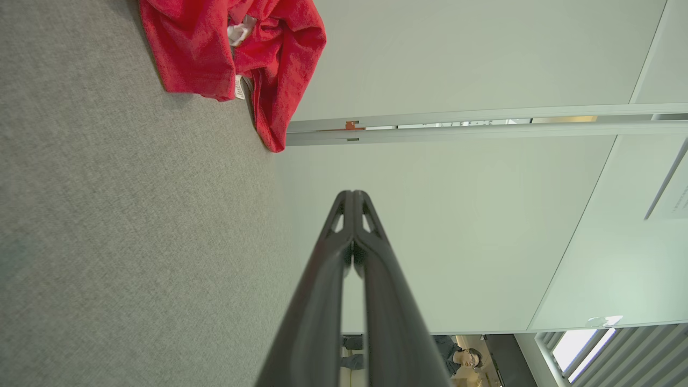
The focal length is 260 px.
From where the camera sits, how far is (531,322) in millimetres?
1122

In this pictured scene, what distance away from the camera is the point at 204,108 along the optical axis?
24.0 cm

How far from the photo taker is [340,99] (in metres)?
0.689

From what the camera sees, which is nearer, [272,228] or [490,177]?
[272,228]

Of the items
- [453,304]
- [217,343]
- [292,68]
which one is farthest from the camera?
[453,304]

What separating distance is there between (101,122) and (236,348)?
0.834 ft

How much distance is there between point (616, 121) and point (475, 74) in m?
0.392

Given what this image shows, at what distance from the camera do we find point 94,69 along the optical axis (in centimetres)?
14.1

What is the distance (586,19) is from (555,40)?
0.232ft

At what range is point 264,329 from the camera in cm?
35.1

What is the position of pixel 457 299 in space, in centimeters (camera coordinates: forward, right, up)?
(105.6, 45.9, -46.7)

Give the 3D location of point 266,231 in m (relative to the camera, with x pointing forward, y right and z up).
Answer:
(0.374, -0.111, -0.067)

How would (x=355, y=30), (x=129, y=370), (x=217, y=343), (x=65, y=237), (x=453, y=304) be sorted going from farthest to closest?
1. (x=453, y=304)
2. (x=355, y=30)
3. (x=217, y=343)
4. (x=129, y=370)
5. (x=65, y=237)

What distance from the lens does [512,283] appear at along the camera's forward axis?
99.9 centimetres

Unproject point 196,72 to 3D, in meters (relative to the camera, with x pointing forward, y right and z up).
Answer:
(0.188, -0.108, 0.082)

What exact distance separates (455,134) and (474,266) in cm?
53.9

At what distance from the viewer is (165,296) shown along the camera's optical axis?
0.614 ft

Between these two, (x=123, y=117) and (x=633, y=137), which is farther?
(x=633, y=137)

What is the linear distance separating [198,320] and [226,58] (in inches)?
8.36

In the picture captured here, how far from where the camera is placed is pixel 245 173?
0.312m

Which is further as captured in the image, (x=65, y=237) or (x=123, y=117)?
(x=123, y=117)

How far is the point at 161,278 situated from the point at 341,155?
2.020ft

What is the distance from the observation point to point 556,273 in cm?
97.7
